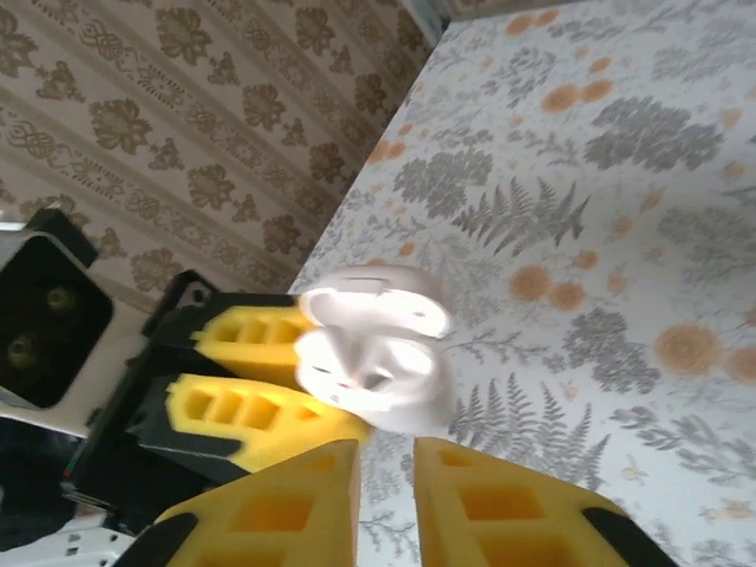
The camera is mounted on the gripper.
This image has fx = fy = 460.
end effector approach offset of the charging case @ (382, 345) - 4.1 centimeters
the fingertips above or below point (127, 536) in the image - above
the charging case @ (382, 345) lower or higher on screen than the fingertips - higher
